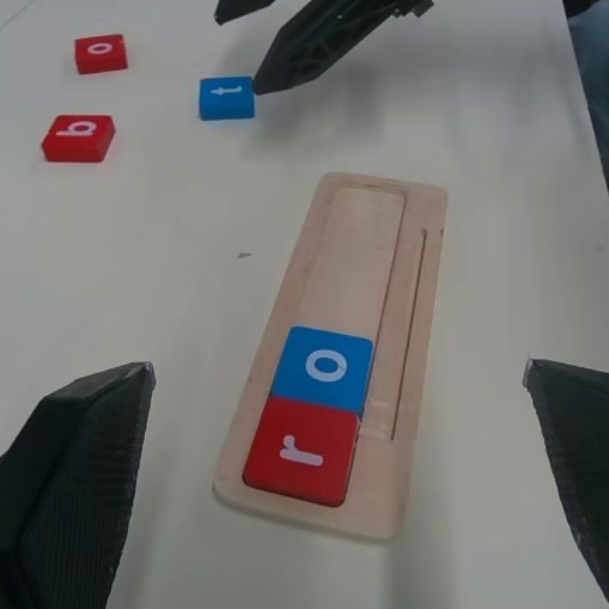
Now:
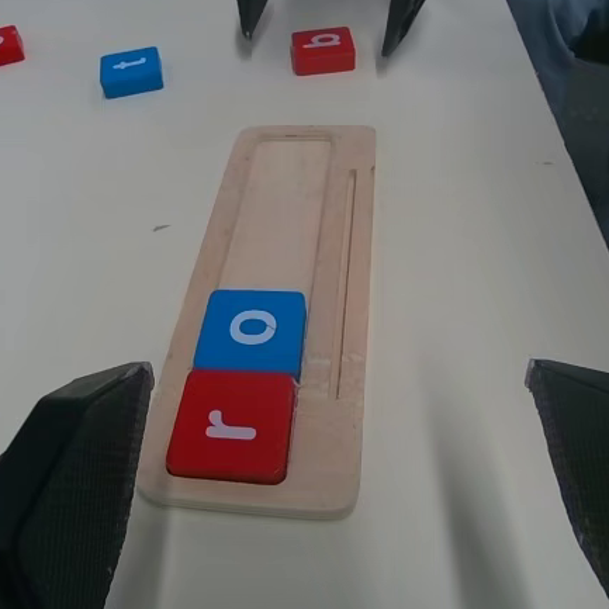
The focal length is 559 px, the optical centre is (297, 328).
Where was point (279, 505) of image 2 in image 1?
[336, 526]
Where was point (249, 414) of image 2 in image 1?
[318, 443]
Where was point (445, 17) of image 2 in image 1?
[521, 85]
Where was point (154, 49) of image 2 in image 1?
[249, 79]
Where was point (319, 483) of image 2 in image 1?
[372, 511]
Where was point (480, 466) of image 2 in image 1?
[507, 517]
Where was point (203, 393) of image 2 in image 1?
[279, 418]
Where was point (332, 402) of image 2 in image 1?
[388, 443]
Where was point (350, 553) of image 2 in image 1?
[391, 575]
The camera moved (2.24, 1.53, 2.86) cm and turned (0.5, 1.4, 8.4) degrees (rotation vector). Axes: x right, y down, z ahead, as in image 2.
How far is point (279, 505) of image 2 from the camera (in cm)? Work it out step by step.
Match in image 1: (336, 526)
Lens distortion: small
Without the rotation = (336, 526) rotated by (-0.5, -1.4, -8.4) degrees = (351, 524)
Disparity in x = 351 - 279 = 72 px
Pixels from centre = 351 - 297 = 54 px
Depth = (focal length · move right - pixels from centre · move ahead) / disparity = (559 · 2.24 - 54 · 2.86) / 72 = (1252.16 - 154.44) / 72 = 1097.72 / 72 = 15.2 cm
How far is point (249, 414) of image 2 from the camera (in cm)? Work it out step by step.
Match in image 1: (318, 443)
Lens distortion: small
Without the rotation = (318, 443) rotated by (-0.5, -1.4, -8.4) degrees = (321, 445)
Disparity in x = 321 - 249 = 72 px
Pixels from centre = 321 - 297 = 24 px
Depth = (focal length · move right - pixels from centre · move ahead) / disparity = (559 · 2.24 - 24 · 2.86) / 72 = (1252.16 - 68.64) / 72 = 1183.52 / 72 = 16.4 cm
